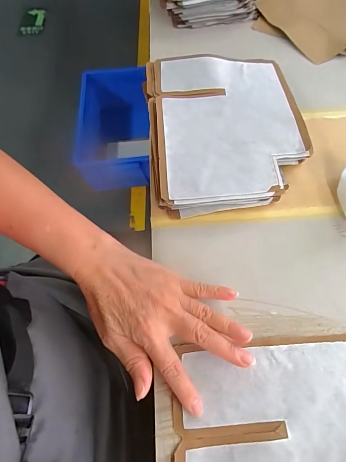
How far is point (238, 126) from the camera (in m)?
0.397
